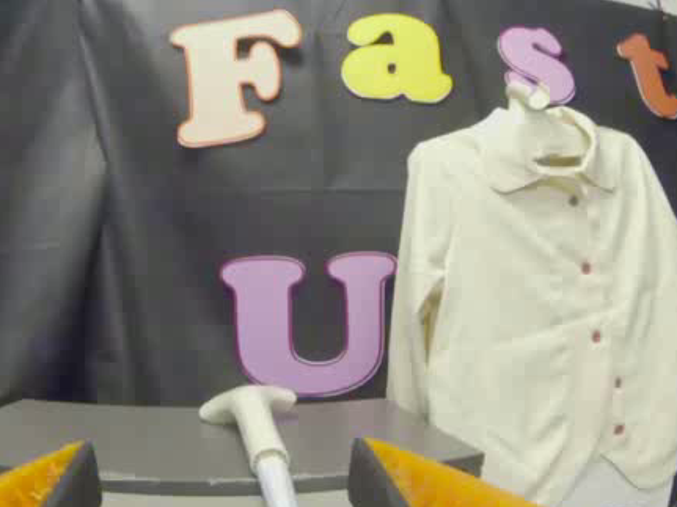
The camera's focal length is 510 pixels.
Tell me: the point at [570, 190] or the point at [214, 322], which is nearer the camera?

the point at [570, 190]

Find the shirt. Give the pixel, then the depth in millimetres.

[545, 322], 576 mm

